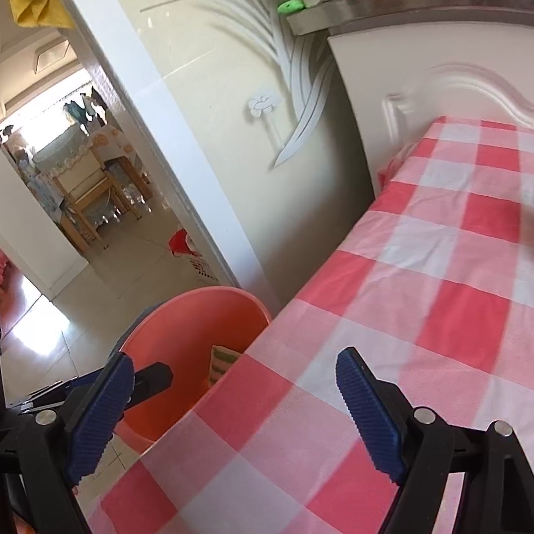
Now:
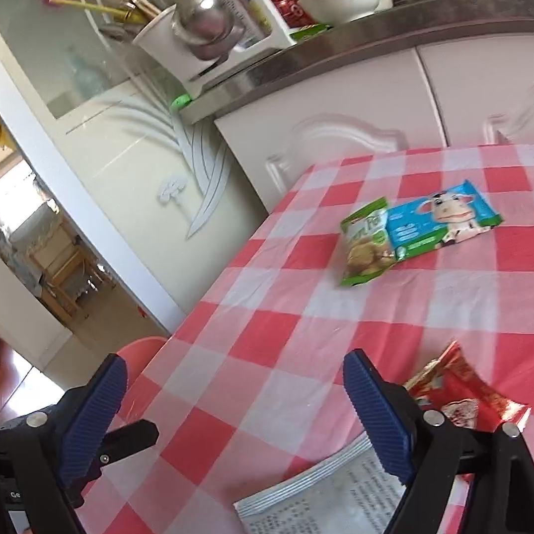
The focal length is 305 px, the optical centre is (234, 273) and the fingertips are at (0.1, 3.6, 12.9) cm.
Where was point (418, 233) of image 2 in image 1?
out of view
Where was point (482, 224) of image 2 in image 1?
out of view
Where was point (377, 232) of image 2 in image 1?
out of view
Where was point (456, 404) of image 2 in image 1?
out of view
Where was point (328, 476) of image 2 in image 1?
out of view
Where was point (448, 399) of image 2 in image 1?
out of view
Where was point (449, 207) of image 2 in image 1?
out of view
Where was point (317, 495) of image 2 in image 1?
out of view
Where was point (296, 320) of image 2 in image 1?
[506, 306]
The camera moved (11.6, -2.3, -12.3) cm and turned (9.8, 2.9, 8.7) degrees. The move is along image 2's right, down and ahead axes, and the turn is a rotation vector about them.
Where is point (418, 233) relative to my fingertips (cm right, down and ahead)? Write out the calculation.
Match in image 1: out of view, so can't triangulate
Depth ≈ 23.0 cm
Right of the camera ≈ 16.0 cm
Down from the camera ≈ -3.4 cm
Offset = (right, down, depth) − fingertips = (16.0, -3.4, 23.0) − (0.1, 3.6, 12.9) = (15.9, -7.0, 10.1) cm
If I closed now, would that point be between the fingertips? no
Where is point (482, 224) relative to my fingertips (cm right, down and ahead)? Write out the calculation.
Match in image 1: out of view, so can't triangulate
Depth ≈ 19.4 cm
Right of the camera ≈ 21.1 cm
Down from the camera ≈ -4.1 cm
Offset = (right, down, depth) − fingertips = (21.1, -4.1, 19.4) − (0.1, 3.6, 12.9) = (21.0, -7.7, 6.5) cm
If I closed now, would that point be between the fingertips? no
